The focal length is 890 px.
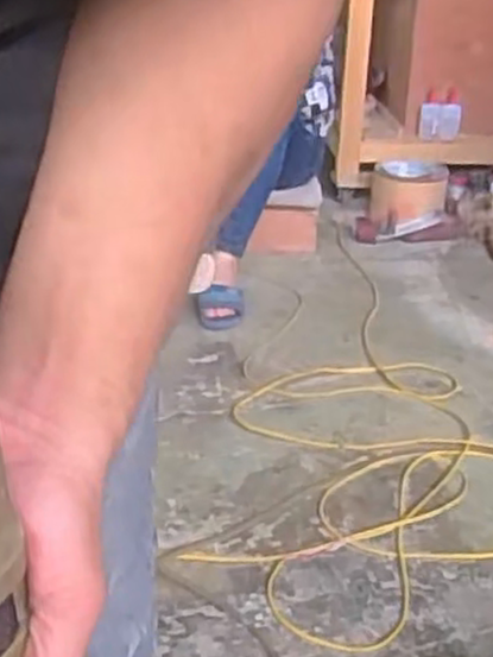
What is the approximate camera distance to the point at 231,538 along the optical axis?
1.296m

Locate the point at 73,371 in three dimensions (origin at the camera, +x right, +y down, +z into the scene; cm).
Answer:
(-6.4, 1.7, 33.6)

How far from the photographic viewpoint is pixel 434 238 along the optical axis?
8.152 ft

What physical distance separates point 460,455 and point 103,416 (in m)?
1.238

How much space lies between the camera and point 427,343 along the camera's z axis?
1.903 meters

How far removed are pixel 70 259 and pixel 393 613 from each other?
94.5cm

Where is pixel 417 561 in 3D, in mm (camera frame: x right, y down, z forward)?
(250, 338, 1257)

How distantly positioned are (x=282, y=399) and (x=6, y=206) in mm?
1255

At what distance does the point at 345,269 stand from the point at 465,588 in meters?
1.151

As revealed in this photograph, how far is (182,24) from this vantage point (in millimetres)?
339

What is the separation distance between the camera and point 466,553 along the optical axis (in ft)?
4.187

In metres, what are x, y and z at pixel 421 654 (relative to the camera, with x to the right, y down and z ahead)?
(0.223, 0.413, 1.080)

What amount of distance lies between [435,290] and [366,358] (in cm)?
40.5

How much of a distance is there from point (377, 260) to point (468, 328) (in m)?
0.363

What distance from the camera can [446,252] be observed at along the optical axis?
240.3 cm

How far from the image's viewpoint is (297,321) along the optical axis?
76.78 inches

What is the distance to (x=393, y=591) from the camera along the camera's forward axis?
3.911 ft

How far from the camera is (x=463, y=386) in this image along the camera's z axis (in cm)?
172.5
